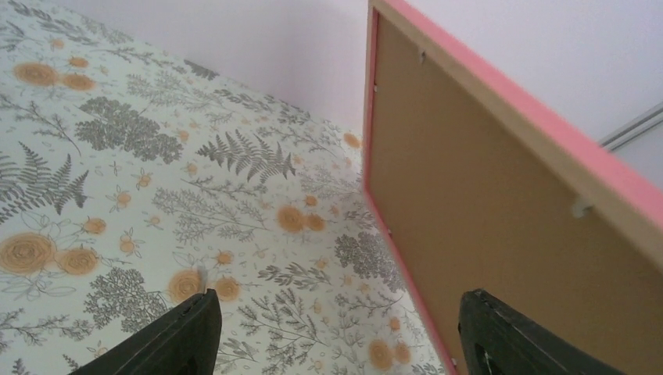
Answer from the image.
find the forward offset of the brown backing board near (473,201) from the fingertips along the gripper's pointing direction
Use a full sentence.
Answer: Along where the gripper points, the separation between its tips and the brown backing board near (473,201) is 156 mm.
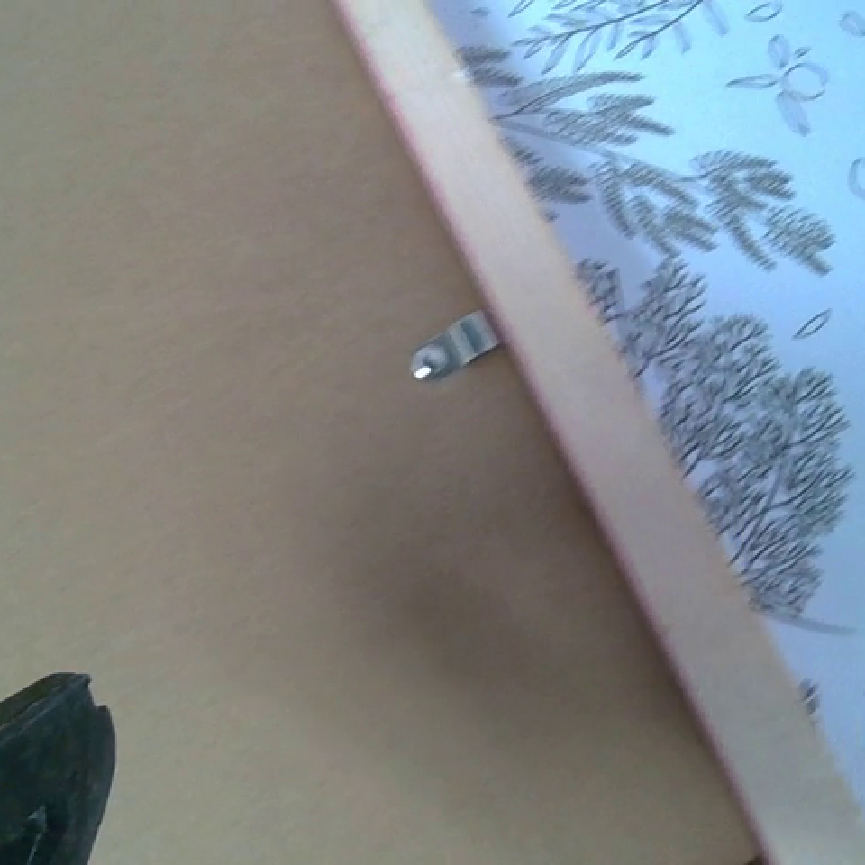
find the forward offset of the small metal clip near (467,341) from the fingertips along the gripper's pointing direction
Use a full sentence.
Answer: Along where the gripper points, the separation between its tips and the small metal clip near (467,341) is 66 mm.
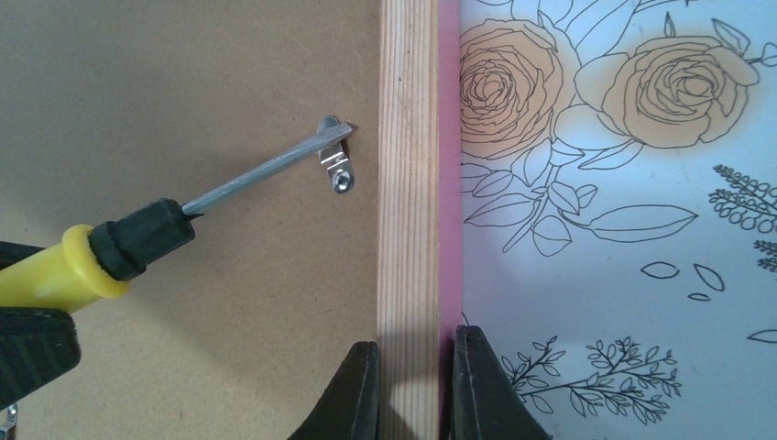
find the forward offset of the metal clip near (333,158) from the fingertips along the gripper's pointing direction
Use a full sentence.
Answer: Along where the gripper points, the separation between its tips and the metal clip near (333,158) is 35 mm.
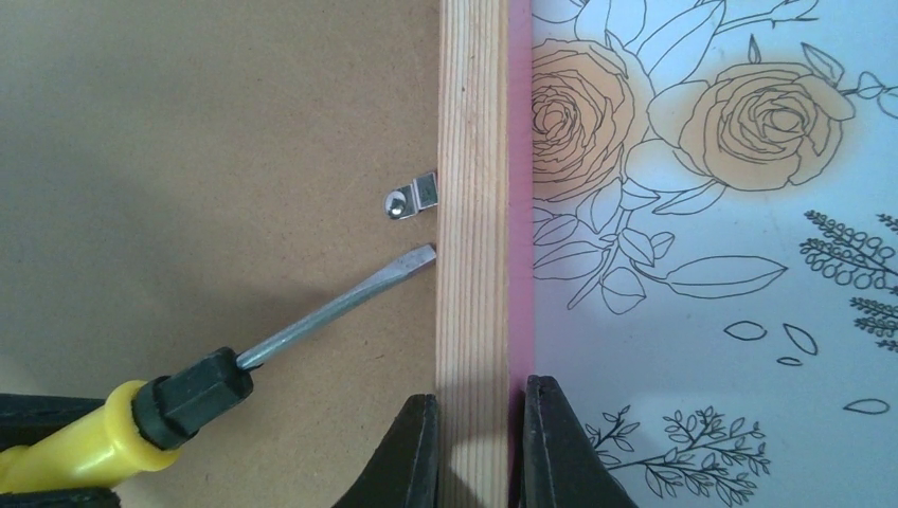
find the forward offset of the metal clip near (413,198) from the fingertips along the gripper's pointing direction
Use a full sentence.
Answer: Along where the gripper points, the separation between its tips and the metal clip near (413,198) is 28 mm.
